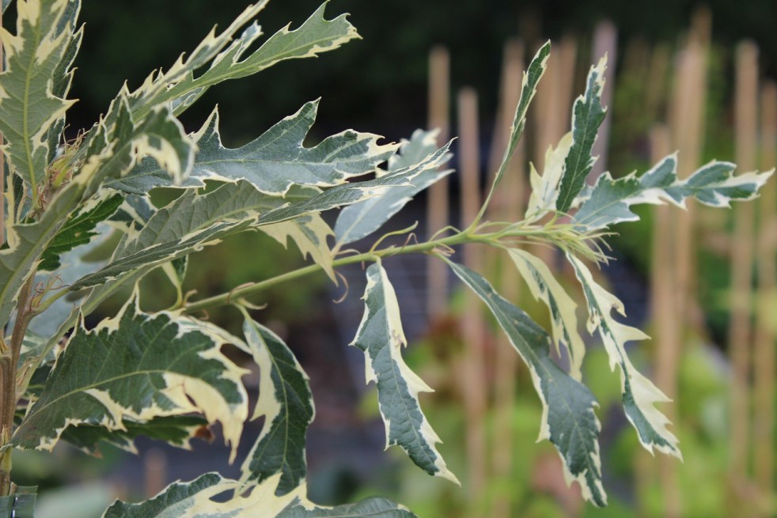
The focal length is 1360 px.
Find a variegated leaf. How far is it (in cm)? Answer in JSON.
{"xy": [271, 157], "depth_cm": 43.1}
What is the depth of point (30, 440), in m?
0.413
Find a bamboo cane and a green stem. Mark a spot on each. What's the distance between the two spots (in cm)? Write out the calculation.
Bamboo cane: pixel (741, 266), depth ≈ 155.7 cm
Green stem: pixel (335, 262), depth ≈ 48.1 cm
Difference across the image ≈ 42.4 cm
Depth difference = 155.7 - 48.1 = 107.6 cm
Straight-line distance = √(difference across the image² + depth difference²) = √(42.4² + 107.6²) = 115.7 cm
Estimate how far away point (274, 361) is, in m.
0.486
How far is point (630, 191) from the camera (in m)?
0.474
